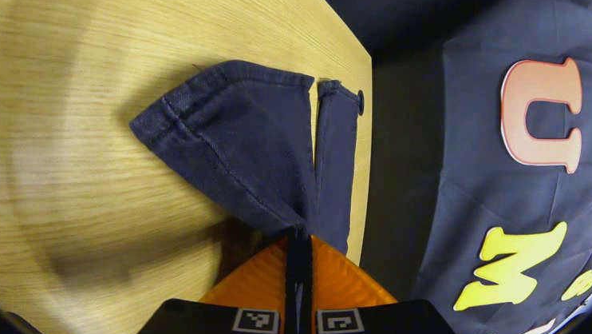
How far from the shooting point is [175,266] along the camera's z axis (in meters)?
0.134

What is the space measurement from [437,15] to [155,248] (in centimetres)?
72.4

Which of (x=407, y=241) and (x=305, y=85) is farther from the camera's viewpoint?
(x=407, y=241)

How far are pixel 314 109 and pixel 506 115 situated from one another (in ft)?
1.627

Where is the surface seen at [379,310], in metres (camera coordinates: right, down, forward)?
(0.027, 0.055, 0.070)

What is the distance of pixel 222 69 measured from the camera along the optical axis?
130 mm

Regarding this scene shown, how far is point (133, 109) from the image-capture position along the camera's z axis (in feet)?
0.333

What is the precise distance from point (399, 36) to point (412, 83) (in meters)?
0.152

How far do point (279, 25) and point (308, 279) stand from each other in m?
0.219

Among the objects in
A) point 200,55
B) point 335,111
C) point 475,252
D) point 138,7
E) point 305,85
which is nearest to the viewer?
point 138,7

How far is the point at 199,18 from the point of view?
0.120 m

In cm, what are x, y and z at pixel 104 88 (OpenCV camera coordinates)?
(-8.6, -3.6, 8.5)

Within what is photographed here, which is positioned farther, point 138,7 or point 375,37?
point 375,37

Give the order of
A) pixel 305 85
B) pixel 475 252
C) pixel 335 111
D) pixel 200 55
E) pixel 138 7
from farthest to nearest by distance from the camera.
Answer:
1. pixel 475 252
2. pixel 335 111
3. pixel 305 85
4. pixel 200 55
5. pixel 138 7

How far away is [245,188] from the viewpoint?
0.477ft

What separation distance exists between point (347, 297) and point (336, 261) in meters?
0.031

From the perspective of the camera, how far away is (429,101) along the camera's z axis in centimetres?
50.3

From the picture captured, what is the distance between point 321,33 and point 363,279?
0.297 meters

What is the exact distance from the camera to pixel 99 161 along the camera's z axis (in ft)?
0.294

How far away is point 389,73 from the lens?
0.551m

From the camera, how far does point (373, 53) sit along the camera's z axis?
569 millimetres

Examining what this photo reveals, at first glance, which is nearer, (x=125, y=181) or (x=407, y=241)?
(x=125, y=181)

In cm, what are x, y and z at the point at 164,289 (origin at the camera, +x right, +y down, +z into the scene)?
(-8.0, 8.8, 12.5)
